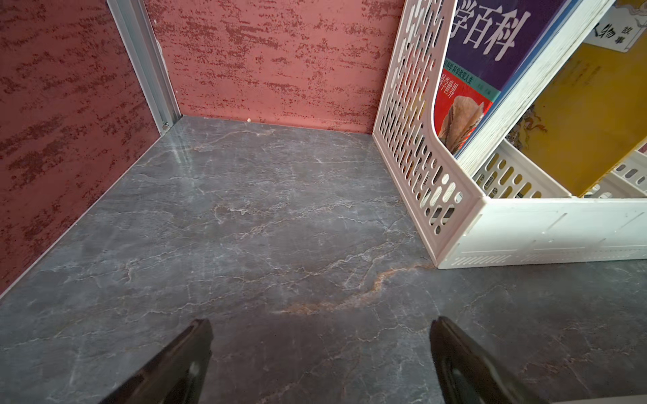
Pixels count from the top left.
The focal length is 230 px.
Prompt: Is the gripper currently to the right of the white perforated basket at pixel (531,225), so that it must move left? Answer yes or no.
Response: no

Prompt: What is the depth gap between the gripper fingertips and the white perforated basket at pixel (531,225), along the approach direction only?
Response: Something like 104 millimeters.

